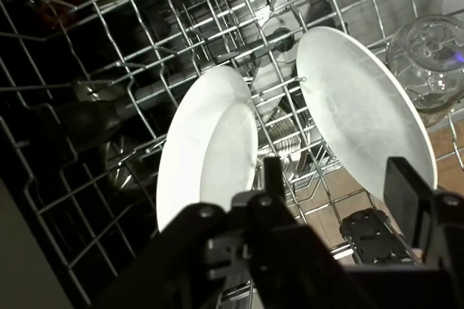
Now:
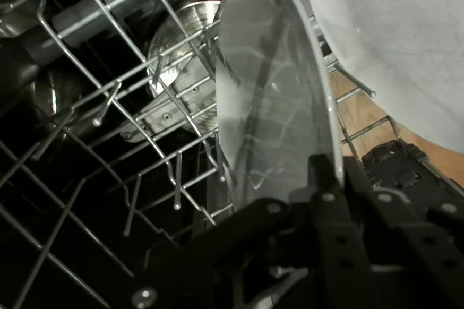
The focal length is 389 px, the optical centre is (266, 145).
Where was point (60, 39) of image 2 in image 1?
[137, 104]
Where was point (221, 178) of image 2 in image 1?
hidden
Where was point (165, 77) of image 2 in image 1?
[200, 139]
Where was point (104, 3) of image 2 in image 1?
[168, 85]
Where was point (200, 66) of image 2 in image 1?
hidden
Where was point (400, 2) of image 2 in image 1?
[349, 97]
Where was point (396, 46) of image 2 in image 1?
[353, 128]
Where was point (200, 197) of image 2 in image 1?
hidden
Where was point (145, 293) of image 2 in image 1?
on the gripper
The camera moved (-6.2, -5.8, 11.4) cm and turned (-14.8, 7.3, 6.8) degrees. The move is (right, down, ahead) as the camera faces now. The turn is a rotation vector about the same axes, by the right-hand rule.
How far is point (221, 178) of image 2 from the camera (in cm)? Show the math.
Same point in image 1: hidden, so can't triangulate
Estimated depth ≈ 38.2 cm
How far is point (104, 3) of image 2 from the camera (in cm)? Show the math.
Same point in image 1: (168, 85)
Lens distortion: small
With the camera's turn undone = (168, 85) rotated by (14.8, -7.3, -6.8) degrees = (89, -13)
Disparity in y = -13 − 3 = -16 px
Pixels from centre = -13 − 145 = -158 px
Depth = (focal length × move down − pixels from centre × move ahead) ÷ disparity = (389 × (-5.8) − (-158) × 11.4) ÷ (-16) = (-2256.2 − (-1801.2)) ÷ (-16) = -455 ÷ (-16) = 28.4 cm
